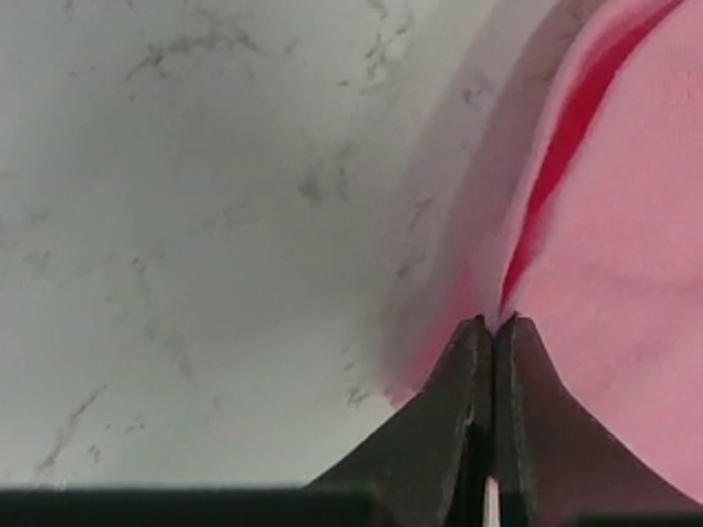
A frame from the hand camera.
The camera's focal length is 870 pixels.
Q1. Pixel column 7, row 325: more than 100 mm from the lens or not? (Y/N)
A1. Y

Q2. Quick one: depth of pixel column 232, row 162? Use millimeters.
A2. 141

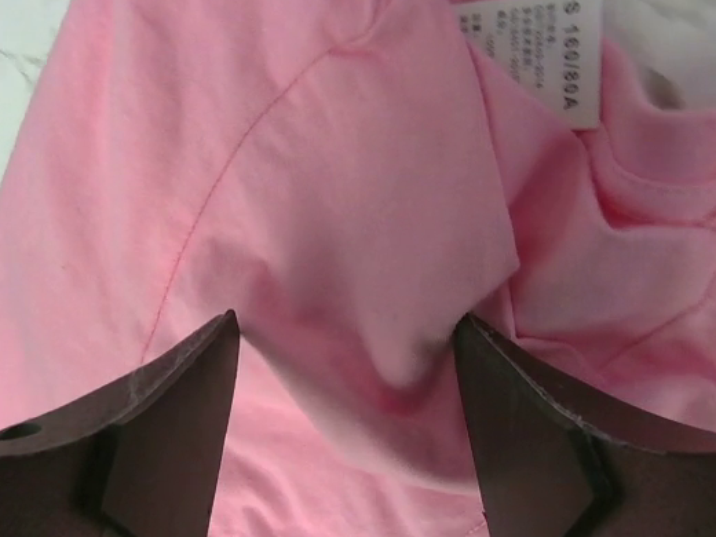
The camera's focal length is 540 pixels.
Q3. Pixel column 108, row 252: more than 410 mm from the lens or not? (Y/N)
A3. N

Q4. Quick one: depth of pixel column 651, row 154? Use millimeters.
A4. 122

